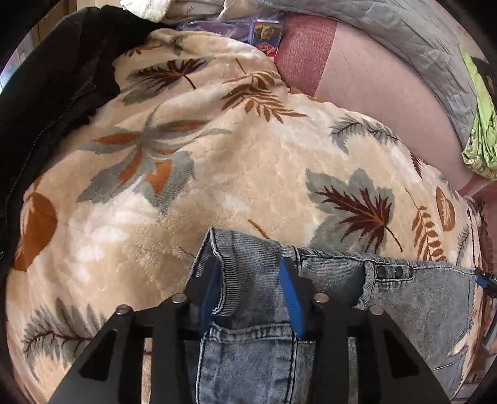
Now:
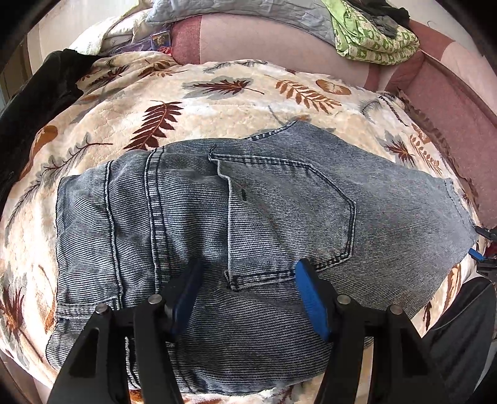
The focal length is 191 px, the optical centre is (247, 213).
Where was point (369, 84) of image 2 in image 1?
[464, 189]
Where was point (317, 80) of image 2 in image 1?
[436, 192]
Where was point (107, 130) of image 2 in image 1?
hidden
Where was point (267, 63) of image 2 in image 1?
[398, 142]
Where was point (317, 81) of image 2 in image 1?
[436, 196]
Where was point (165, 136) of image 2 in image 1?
hidden
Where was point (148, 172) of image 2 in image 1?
out of view
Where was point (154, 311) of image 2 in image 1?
on the gripper
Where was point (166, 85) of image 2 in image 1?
[278, 164]
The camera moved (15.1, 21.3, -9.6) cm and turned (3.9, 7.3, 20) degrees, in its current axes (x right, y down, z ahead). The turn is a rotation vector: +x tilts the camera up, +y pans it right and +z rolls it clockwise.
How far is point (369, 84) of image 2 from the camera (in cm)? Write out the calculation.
In image 1: (464, 189)
Lens distortion: too large to triangulate
Depth ≈ 51.6 cm
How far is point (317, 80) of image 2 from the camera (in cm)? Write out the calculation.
In image 1: (436, 192)
Lens distortion: too large to triangulate
Depth ≈ 41.8 cm
